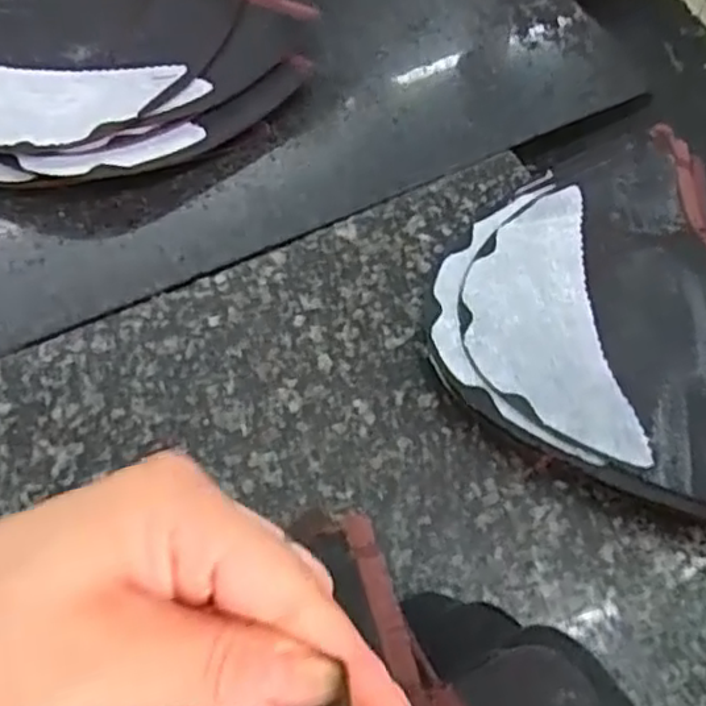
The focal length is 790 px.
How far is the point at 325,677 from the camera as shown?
0.197 meters

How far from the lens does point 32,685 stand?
17.9 cm

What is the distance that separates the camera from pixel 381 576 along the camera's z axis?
0.856ft

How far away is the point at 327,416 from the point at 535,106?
21.9 centimetres

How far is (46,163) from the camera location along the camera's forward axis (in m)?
0.381

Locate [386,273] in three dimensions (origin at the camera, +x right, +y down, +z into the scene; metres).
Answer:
(0.016, -0.039, 0.378)

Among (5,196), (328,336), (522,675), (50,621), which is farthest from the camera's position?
(5,196)

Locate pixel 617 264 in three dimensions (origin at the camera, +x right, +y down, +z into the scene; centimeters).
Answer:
(12.0, -4.0, 35.0)

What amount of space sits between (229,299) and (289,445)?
7.9cm

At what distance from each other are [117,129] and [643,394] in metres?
0.276

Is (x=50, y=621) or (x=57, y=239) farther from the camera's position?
(x=57, y=239)

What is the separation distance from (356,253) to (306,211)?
3.6cm

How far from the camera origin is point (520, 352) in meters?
0.329

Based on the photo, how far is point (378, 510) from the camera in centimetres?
32.7

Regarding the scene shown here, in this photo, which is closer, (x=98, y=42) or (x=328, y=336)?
(x=328, y=336)

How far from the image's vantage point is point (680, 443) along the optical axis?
311 mm

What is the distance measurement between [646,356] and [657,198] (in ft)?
0.288

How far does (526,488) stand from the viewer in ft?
1.083

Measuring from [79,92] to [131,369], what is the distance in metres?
0.151

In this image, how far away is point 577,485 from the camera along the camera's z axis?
13.03 inches

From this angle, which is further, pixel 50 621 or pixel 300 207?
pixel 300 207

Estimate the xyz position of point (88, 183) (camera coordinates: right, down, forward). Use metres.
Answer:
(-0.133, -0.086, 0.398)

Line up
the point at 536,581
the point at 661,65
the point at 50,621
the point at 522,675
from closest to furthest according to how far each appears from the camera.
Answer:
the point at 50,621
the point at 522,675
the point at 536,581
the point at 661,65
